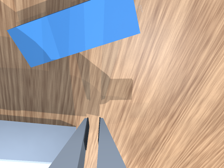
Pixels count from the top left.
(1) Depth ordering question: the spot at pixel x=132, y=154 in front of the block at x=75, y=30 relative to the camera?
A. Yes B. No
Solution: B
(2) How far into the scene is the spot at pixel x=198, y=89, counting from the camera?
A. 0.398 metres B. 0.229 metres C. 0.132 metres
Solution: C
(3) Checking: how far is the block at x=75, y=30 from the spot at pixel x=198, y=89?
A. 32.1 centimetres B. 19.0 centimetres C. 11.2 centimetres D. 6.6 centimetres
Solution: C
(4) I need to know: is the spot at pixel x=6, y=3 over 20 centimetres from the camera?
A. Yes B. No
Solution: B
